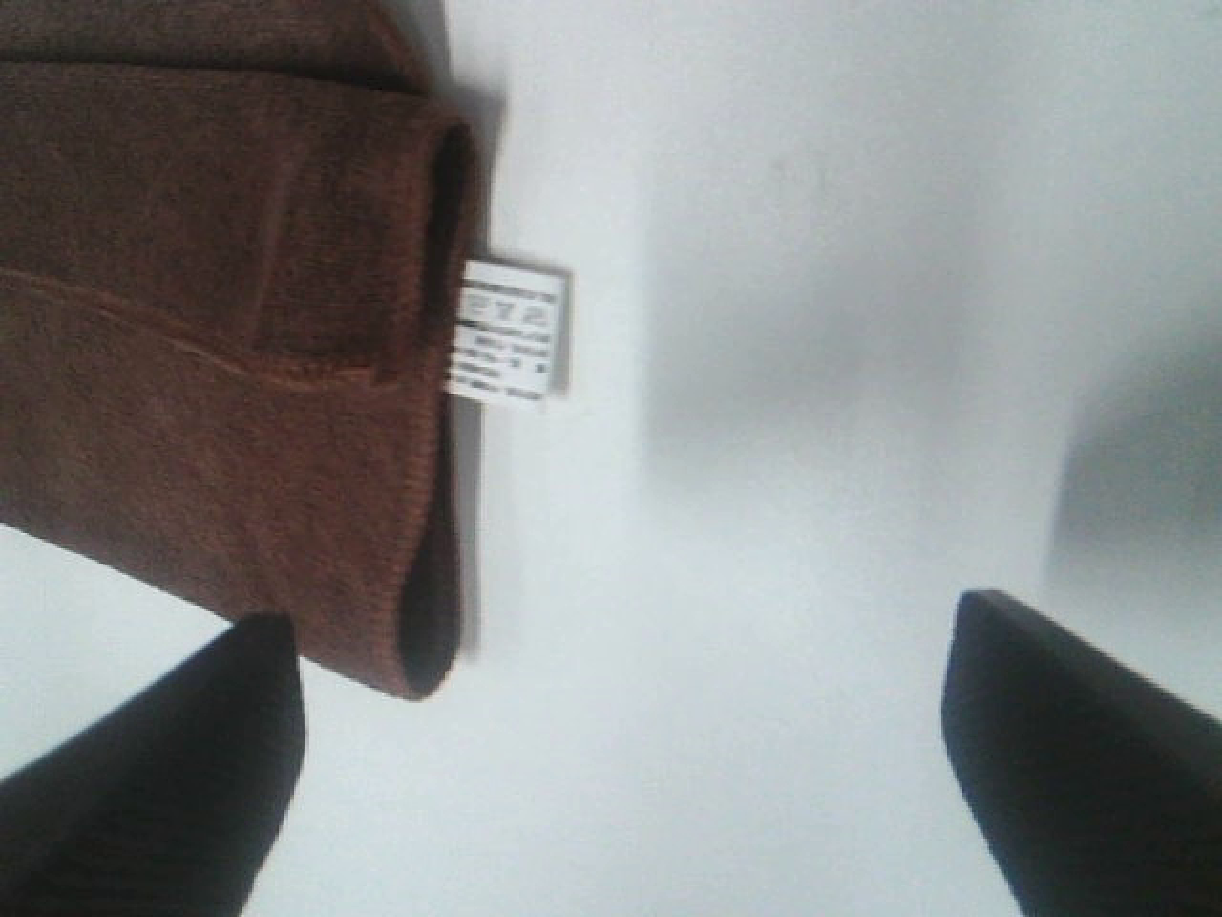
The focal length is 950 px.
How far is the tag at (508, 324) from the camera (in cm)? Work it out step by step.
Actual span ≈ 2.7 cm
Endpoints: (496, 403), (517, 267)
Span in pixels = √((517 − 496)² + (403 − 267)²) = 138 px
Distance from the camera = focal length × actual span ÷ span in pixels = 950 × 2.7 ÷ 138 = 18.6 cm
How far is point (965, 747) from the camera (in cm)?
11.5
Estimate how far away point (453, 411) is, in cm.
19.5
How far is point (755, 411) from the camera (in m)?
0.162
